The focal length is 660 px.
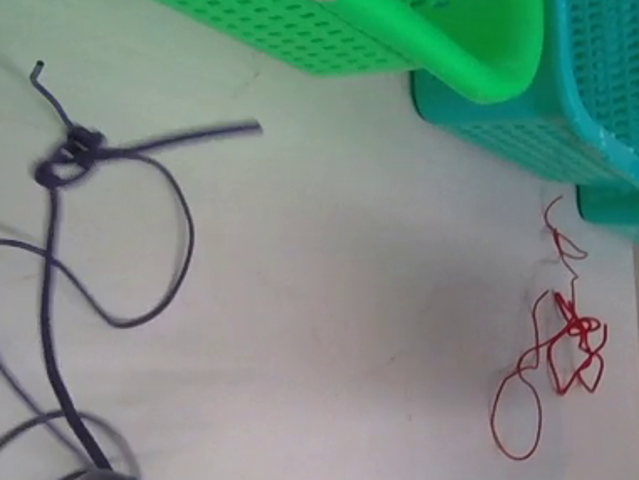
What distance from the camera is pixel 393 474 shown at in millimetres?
327

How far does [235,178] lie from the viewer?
0.908 feet

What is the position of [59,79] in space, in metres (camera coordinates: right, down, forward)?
(-0.083, -0.051, 0.226)

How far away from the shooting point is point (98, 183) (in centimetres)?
23.1

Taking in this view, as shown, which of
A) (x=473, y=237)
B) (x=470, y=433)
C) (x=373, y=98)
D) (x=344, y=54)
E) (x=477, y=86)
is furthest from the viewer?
(x=473, y=237)

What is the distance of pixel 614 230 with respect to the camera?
61.3 cm

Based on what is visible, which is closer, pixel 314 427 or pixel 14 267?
pixel 14 267

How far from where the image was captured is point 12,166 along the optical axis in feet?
0.69

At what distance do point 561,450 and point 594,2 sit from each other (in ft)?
1.19

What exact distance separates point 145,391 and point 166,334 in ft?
0.07

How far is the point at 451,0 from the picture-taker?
0.30 meters

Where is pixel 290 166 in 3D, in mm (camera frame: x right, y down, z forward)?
(-12, -32, 302)

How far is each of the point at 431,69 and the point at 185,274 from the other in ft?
0.38

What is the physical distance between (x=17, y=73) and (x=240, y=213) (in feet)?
0.31

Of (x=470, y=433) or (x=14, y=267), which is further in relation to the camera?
(x=470, y=433)

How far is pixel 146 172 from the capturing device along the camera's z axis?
9.68 inches

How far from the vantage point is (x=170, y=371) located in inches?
9.47
